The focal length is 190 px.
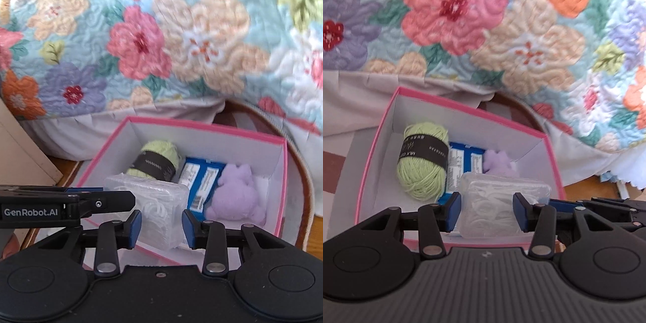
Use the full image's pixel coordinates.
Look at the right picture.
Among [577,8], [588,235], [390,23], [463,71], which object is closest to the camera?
[588,235]

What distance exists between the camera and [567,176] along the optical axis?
0.445 m

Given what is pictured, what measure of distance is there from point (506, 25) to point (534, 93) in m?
0.126

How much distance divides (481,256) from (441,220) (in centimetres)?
4.6

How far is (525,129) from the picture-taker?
0.324 meters

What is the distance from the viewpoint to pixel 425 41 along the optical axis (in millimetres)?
234

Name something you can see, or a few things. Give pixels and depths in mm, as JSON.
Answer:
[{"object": "floral quilt", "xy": [509, 50], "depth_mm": 227}, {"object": "blue packet", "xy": [464, 159], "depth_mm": 332}, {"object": "pink box", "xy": [459, 104], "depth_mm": 271}, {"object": "green yarn ball", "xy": [422, 164], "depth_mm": 233}]

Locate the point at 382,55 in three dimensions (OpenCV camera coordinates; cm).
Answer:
(-15.5, -15.8, 21.4)

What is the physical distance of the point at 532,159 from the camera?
369 mm

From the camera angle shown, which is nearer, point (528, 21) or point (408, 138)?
point (528, 21)

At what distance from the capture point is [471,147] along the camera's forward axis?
1.170 feet

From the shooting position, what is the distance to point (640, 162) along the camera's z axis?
1.544 feet

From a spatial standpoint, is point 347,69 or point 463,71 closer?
point 347,69

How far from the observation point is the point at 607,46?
0.682ft

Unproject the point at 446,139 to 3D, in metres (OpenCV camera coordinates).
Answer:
(-0.058, -0.032, 0.275)

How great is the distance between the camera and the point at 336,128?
0.771 ft

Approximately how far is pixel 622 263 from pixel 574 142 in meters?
0.354

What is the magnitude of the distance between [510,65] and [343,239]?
0.278 metres
